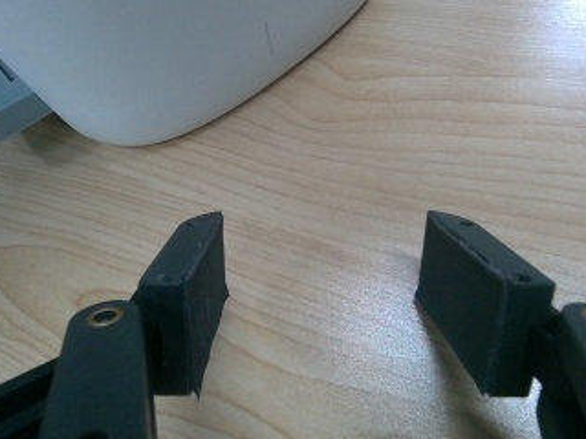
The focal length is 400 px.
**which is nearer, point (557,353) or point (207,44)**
point (557,353)

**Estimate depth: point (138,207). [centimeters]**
14.6

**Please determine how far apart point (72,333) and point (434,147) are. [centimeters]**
11.8

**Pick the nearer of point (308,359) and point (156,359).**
point (156,359)

